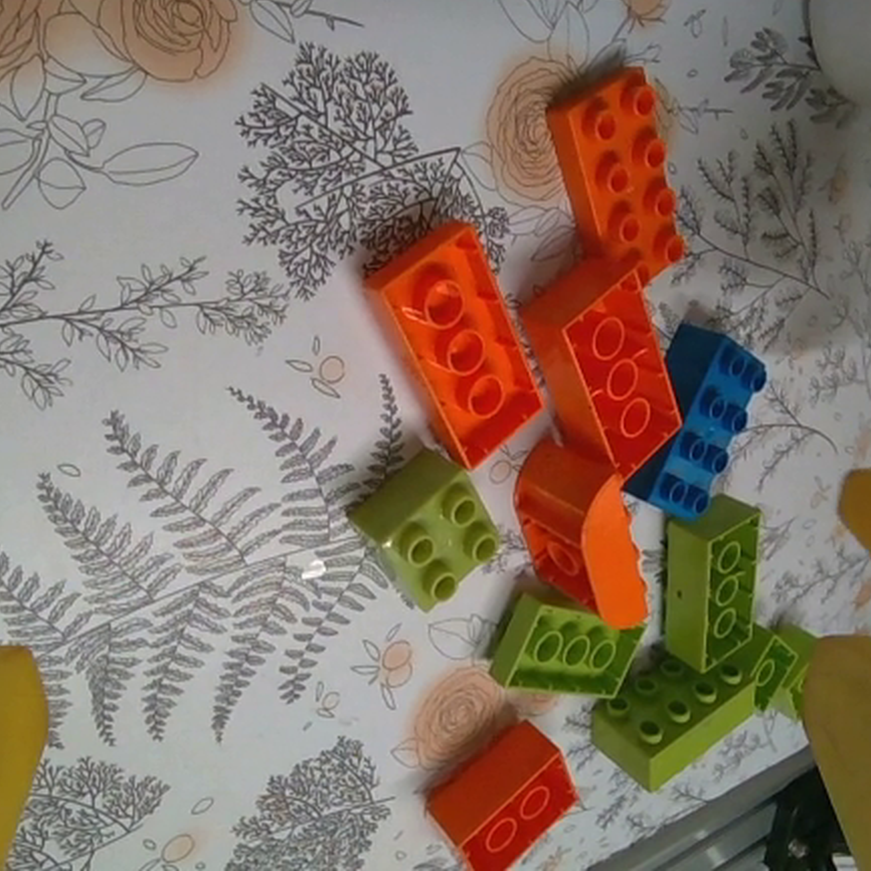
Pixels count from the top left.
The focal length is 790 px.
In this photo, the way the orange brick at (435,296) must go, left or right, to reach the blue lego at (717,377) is right.
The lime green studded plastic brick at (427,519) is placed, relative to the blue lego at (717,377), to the left in this shot.
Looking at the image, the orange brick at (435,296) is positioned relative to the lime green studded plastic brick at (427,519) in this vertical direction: up.
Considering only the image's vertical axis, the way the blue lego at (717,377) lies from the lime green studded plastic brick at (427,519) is up.
